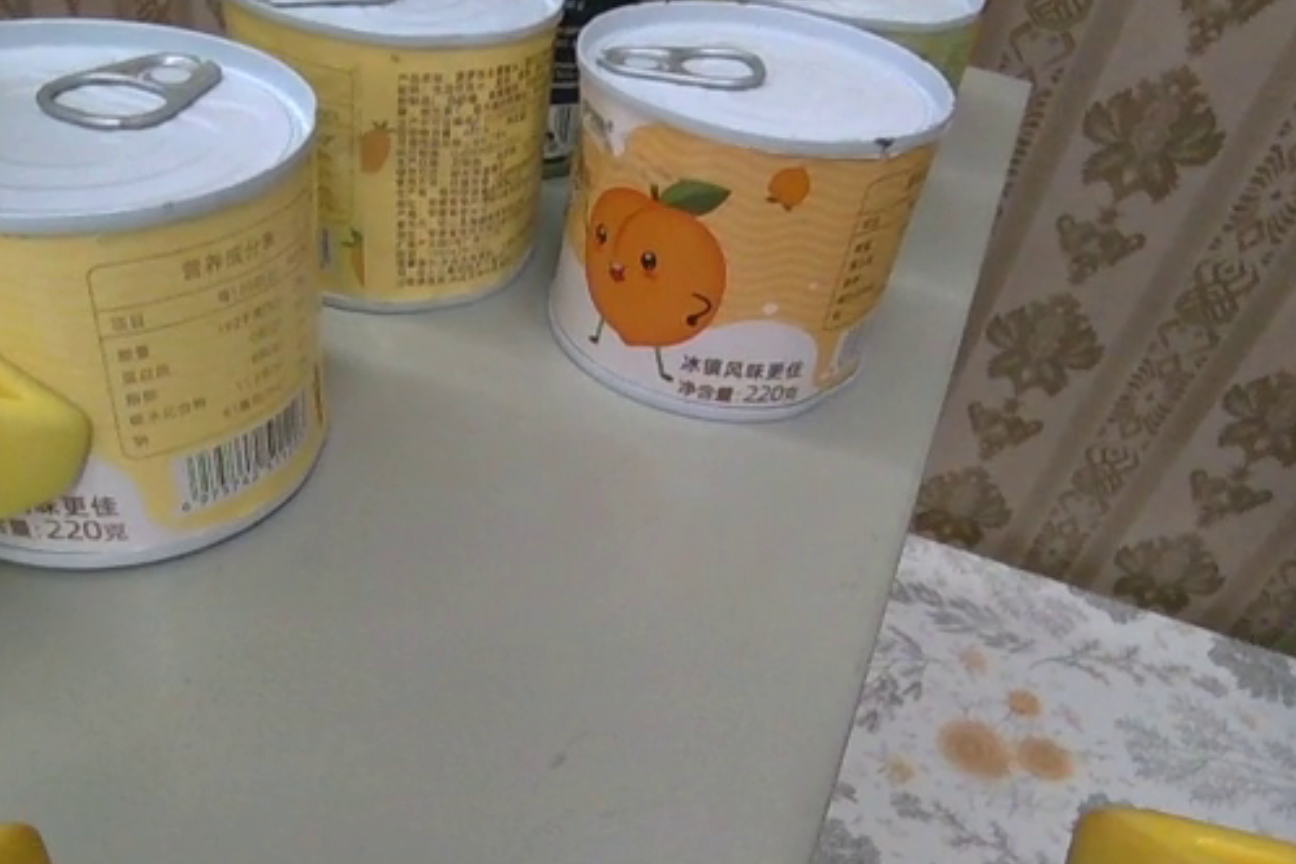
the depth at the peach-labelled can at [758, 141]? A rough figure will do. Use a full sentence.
Measured from the camera, the peach-labelled can at [758, 141] is 7 inches away.
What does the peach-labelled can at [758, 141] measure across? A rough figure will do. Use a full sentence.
The peach-labelled can at [758, 141] is roughly 3 inches across.
